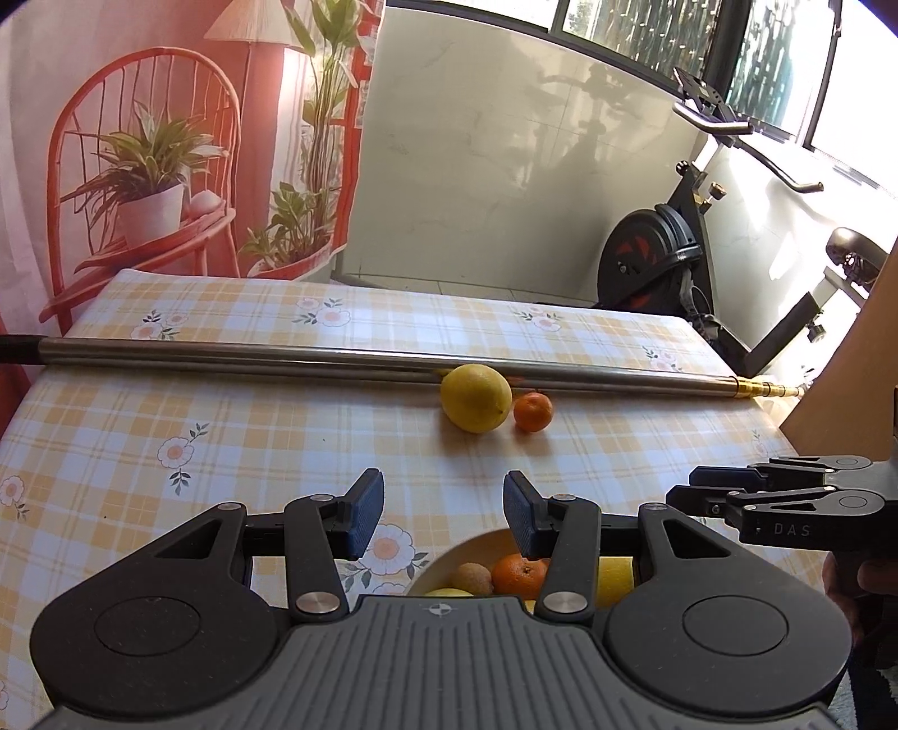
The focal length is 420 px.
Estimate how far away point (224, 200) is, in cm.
69.3
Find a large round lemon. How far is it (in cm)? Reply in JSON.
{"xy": [476, 397], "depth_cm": 33.2}
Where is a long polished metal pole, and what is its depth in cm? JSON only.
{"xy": [337, 357], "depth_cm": 36.2}
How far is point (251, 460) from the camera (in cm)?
29.2
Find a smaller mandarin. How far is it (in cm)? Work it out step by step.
Pixel: (534, 411)
Endpoints: (529, 392), (538, 432)
Size in the image = √((538 - 529)² + (432 - 392)²) = 41 px
Actual size ≈ 3.6 cm
Depth = focal length · actual size / size in the image = 420 · 3.6 / 41 = 36.9 cm
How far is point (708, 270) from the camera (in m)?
0.996
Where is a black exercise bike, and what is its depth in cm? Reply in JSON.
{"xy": [674, 259], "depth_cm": 107.5}
